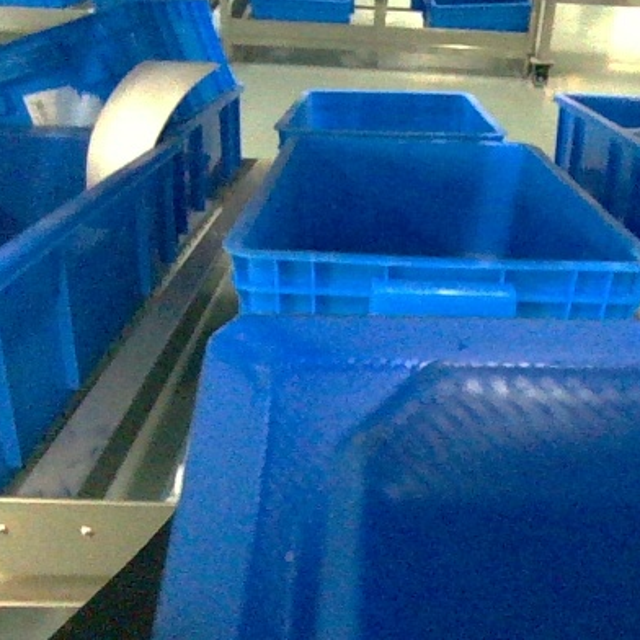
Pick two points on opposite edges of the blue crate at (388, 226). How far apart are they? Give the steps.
True size ≈ 31.2 cm
Endpoints: (237, 223), (624, 231)
Apparent size = √((624 − 237)² + (231 − 223)²) = 387 px
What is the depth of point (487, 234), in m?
0.889
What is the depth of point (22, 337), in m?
0.467
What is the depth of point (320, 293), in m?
0.471
